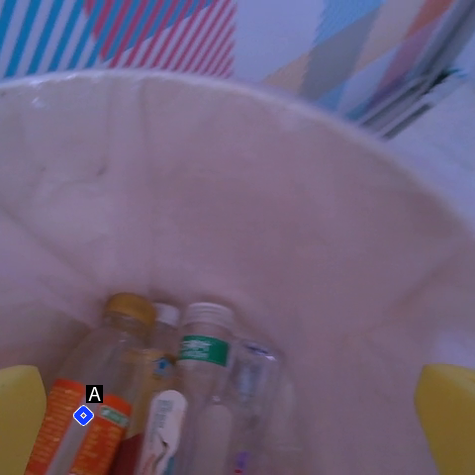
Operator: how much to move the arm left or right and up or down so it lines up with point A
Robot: 10cm to the left, then 15cm down.
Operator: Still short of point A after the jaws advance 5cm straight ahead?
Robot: Yes.
